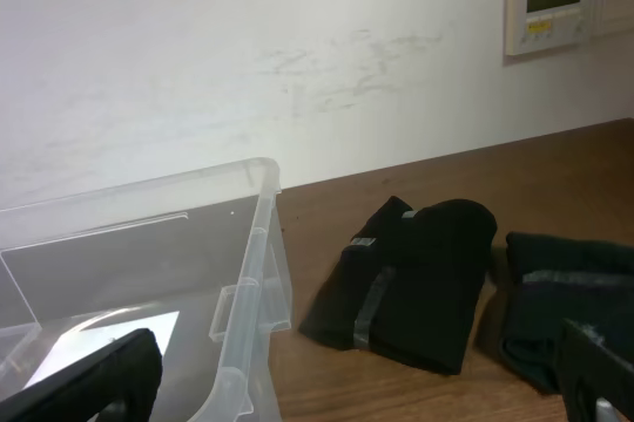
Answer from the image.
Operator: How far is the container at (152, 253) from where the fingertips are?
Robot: approx. 34.8 centimetres
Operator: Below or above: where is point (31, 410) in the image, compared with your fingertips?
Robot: below
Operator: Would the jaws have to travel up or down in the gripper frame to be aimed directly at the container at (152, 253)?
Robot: down
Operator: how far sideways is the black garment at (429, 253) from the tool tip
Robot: right 7.6 centimetres
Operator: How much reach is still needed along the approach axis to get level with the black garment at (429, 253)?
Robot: approx. 21.7 centimetres
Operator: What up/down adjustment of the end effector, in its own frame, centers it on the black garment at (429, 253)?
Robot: down 10.3 centimetres
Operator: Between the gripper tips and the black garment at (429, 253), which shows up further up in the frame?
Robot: the black garment at (429, 253)
